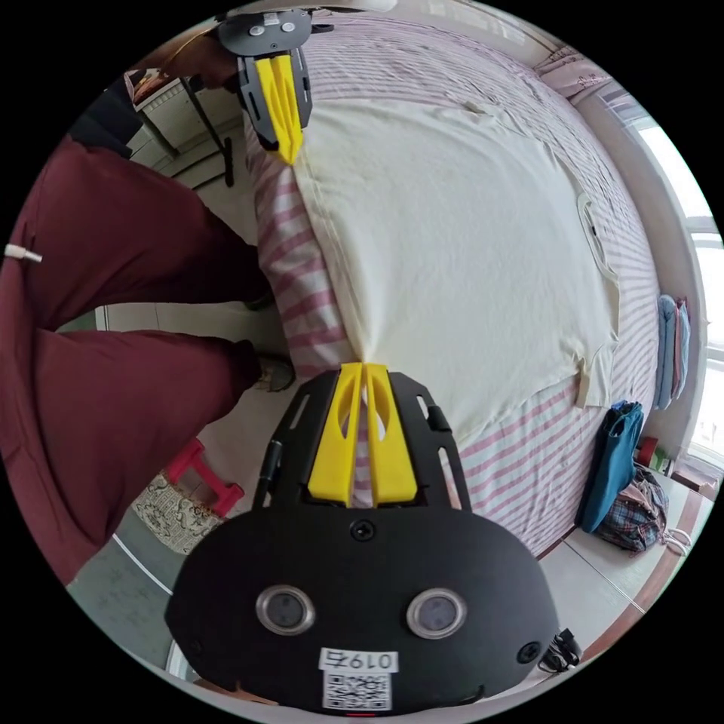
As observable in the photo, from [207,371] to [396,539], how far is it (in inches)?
13.75

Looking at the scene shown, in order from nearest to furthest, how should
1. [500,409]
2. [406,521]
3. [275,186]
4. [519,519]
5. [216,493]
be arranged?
[406,521]
[275,186]
[500,409]
[519,519]
[216,493]

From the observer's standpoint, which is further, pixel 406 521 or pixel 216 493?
pixel 216 493

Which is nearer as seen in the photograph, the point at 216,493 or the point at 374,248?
the point at 374,248

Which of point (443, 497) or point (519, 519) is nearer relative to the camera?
point (443, 497)

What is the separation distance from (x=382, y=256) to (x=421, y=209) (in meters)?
0.085

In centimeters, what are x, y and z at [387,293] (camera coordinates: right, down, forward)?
(2.2, -7.3, 20.2)

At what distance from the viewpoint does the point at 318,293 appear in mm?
195

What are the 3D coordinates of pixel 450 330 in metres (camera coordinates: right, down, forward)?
(0.095, -0.040, 0.220)

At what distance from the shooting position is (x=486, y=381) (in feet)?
0.765

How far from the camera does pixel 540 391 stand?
263 mm

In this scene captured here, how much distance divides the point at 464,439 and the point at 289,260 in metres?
0.285

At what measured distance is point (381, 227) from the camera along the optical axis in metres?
0.195

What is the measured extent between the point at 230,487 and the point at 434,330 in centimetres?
115.6

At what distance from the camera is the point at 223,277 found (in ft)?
1.115

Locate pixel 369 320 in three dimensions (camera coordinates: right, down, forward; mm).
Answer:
(4, -44, 196)

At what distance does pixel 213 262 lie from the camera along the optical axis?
283 millimetres

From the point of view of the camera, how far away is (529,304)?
23.7 centimetres

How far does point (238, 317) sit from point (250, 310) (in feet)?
0.191

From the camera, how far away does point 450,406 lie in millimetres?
226

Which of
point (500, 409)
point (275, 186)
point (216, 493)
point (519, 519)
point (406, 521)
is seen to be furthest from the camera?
point (216, 493)

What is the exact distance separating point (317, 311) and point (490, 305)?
0.674ft

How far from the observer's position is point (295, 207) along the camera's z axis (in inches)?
7.30
